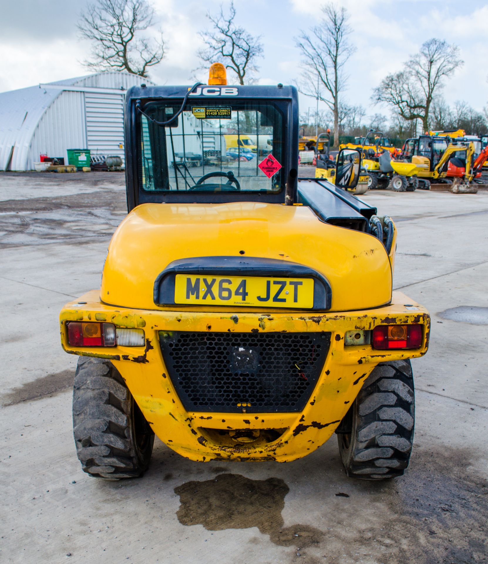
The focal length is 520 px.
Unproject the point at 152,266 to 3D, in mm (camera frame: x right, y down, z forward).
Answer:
(-399, -69, 2283)

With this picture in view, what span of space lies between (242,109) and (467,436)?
2493mm

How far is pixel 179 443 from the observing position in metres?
2.45

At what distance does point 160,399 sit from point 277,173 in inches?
66.8

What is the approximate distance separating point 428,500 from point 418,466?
1.01ft

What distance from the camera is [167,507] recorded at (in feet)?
8.42

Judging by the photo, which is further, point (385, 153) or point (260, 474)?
point (385, 153)

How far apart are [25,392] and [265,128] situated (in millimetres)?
2528

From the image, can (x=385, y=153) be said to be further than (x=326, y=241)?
Yes

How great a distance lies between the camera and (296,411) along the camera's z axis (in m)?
2.36

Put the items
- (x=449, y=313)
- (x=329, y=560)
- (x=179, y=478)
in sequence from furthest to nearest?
1. (x=449, y=313)
2. (x=179, y=478)
3. (x=329, y=560)

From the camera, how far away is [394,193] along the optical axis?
23.0 meters

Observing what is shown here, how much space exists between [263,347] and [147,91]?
1.93 m

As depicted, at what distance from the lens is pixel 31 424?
3.36 metres

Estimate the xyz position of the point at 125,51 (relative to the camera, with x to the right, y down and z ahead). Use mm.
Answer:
(-9339, -18156, 41125)

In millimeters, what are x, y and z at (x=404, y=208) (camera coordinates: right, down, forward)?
(5339, -2443, 17328)

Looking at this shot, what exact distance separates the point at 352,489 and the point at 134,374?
1.31 meters

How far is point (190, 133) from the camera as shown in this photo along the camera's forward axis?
3318 mm

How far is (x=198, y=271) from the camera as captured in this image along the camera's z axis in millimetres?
2207

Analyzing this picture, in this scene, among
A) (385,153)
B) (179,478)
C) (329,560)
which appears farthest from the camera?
(385,153)

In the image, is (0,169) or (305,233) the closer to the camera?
(305,233)

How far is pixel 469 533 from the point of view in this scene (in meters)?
2.37

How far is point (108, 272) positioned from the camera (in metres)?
2.38
